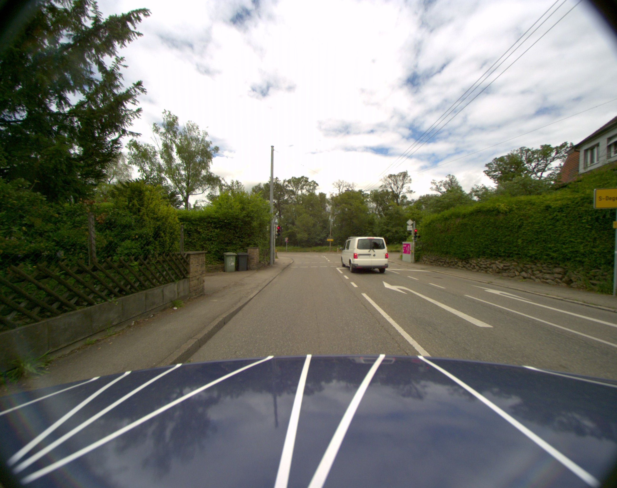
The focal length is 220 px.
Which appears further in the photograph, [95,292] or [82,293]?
[95,292]

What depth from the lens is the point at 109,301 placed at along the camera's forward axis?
3466mm

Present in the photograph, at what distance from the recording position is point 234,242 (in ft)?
40.5

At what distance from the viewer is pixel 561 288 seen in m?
8.12

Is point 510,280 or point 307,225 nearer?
point 510,280

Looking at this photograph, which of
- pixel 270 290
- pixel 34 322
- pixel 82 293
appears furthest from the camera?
pixel 270 290

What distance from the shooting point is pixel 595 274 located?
7.14 m

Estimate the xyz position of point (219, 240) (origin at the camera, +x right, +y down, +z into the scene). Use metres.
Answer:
(-4.88, -0.33, 11.73)

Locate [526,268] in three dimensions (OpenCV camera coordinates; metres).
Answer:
(9.58, 0.96, 9.57)

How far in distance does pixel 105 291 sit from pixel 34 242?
1251 mm

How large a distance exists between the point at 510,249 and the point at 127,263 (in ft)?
46.6

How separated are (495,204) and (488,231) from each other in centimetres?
133

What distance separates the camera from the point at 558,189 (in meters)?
14.6

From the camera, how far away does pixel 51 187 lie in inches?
158

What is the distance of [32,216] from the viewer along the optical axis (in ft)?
11.6

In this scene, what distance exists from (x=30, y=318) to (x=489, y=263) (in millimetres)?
15752

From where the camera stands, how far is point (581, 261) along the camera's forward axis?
749 cm

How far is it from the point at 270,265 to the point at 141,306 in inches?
451

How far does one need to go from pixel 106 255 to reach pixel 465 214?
15530 millimetres

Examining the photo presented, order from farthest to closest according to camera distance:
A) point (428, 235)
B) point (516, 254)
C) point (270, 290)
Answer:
1. point (428, 235)
2. point (516, 254)
3. point (270, 290)

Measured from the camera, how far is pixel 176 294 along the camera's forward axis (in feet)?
16.7

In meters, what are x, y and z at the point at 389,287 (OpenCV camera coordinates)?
(2.94, 1.54, 8.04)

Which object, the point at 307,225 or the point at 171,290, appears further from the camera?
the point at 307,225
